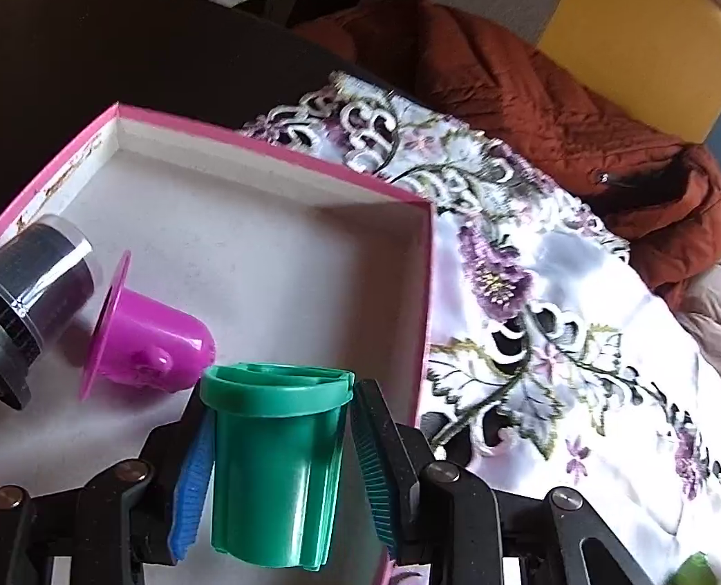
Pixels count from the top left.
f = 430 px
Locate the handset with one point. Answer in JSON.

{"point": null}

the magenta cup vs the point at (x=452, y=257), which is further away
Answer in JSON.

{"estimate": "point at (x=452, y=257)"}

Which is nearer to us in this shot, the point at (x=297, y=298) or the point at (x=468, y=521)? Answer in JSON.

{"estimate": "point at (x=468, y=521)"}

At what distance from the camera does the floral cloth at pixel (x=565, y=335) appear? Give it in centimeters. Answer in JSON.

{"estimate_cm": 24.7}

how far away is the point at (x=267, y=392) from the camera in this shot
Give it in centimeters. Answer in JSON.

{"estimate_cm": 8.9}

